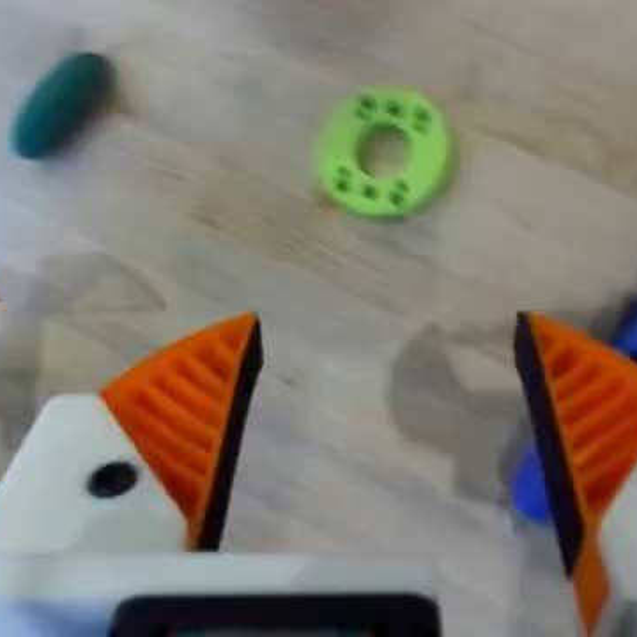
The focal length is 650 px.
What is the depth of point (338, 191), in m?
0.428
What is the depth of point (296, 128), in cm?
45.6
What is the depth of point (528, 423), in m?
0.423
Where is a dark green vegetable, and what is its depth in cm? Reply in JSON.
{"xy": [66, 98], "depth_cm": 45.5}
